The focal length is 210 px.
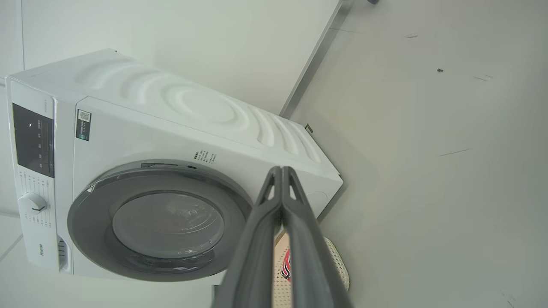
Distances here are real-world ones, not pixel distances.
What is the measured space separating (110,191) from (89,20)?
704 mm

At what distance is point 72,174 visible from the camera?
46.1cm

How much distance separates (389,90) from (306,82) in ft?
1.772

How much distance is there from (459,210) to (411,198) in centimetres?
8.7

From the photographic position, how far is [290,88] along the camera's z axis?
907 mm

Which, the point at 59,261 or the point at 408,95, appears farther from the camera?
the point at 59,261

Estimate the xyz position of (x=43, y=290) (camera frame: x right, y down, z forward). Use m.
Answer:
(-1.160, 0.600, 0.984)

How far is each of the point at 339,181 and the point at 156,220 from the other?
0.508 m

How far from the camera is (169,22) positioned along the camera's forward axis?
727 millimetres

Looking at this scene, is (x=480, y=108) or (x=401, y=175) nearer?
(x=480, y=108)

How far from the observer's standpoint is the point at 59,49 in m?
0.736

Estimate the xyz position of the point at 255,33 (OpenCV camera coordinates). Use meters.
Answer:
(-0.064, -0.516, 0.766)

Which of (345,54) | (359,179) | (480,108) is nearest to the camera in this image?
(480,108)

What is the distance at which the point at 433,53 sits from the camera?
440 mm

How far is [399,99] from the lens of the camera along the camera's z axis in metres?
0.500

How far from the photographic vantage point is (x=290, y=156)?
590mm

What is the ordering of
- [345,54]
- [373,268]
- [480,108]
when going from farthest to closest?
1. [345,54]
2. [373,268]
3. [480,108]

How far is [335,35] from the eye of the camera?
2.911 feet

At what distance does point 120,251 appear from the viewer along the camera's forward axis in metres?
0.566

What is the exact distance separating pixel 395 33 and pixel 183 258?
901 mm

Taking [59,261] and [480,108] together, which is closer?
[480,108]

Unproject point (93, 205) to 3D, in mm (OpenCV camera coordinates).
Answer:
(-405, 76, 461)

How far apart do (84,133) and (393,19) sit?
0.843m
